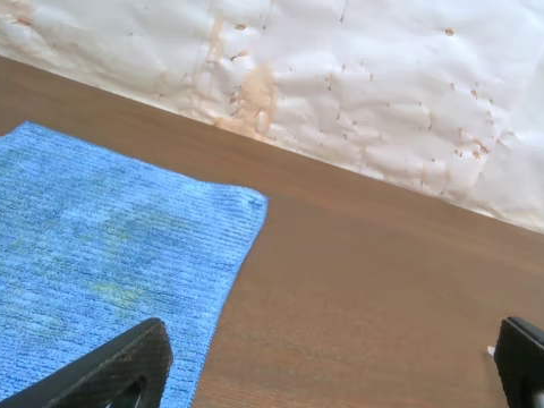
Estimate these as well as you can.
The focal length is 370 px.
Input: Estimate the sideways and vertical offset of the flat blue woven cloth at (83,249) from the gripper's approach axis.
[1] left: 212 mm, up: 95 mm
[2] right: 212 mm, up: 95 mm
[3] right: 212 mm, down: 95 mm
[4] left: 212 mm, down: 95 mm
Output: 4
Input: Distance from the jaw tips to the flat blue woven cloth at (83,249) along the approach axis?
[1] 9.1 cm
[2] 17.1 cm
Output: 2
